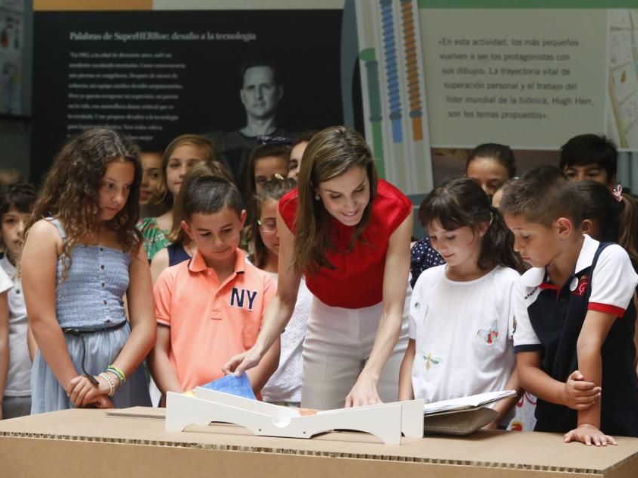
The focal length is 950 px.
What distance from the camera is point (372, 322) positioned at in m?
3.18

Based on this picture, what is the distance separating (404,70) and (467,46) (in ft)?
1.18

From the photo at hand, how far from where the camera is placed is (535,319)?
2533mm

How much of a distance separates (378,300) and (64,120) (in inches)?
122

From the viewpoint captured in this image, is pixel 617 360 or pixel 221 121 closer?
pixel 617 360

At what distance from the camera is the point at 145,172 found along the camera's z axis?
5022 millimetres

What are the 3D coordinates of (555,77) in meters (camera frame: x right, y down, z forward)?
(1.26, -0.86, 5.03)

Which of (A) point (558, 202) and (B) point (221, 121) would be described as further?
(B) point (221, 121)

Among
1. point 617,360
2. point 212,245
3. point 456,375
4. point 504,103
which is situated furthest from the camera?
point 504,103

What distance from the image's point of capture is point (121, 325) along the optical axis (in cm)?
316

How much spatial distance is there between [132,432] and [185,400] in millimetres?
148

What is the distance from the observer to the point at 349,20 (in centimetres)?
523

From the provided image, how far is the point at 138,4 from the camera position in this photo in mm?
5469

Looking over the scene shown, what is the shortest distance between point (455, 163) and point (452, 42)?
0.65 m

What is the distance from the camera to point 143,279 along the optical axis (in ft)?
10.5

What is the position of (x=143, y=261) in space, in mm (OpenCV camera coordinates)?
(-594, 77, 3221)

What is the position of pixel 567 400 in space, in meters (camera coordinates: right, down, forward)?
(0.61, 0.40, 2.33)

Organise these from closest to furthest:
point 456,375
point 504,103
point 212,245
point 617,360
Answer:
point 617,360 < point 456,375 < point 212,245 < point 504,103

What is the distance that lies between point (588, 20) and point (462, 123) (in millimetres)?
844

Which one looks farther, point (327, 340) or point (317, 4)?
point (317, 4)

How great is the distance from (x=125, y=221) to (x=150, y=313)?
0.32 m

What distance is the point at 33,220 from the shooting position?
124 inches

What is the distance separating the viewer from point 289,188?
4021 mm
